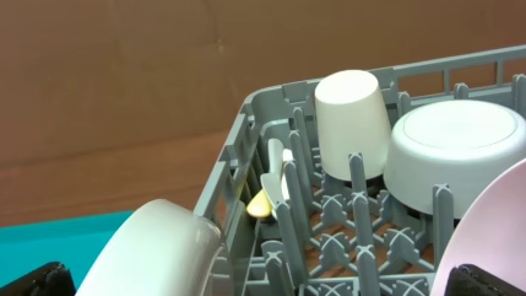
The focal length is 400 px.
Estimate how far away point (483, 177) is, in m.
0.269
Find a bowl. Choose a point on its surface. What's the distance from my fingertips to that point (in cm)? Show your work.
Where the fingertips would meet: pixel (258, 284), depth: about 9.5 cm
Bowl: pixel (460, 139), depth: about 28.7 cm
Forward = object depth - fingertip depth = 28.7 - 9.5 = 19.2 cm
Right of the fingertips: about 14.6 cm
Down from the fingertips: about -3.4 cm
Total distance = sqrt(forward^2 + right^2 + down^2) = sqrt(19.2^2 + 14.6^2 + (-3.4)^2) = 24.4 cm
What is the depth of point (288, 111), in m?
0.463
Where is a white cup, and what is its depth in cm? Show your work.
Pixel: (353, 122)
Edges: (317, 129), (389, 120)
Apparent span = sqrt((389 - 317)^2 + (129 - 120)^2) = 73 px
Actual span: about 6.4 cm
Depth = focal length * actual span / apparent span = 400 * 6.4 / 73 = 35.1 cm
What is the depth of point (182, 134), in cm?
67.1
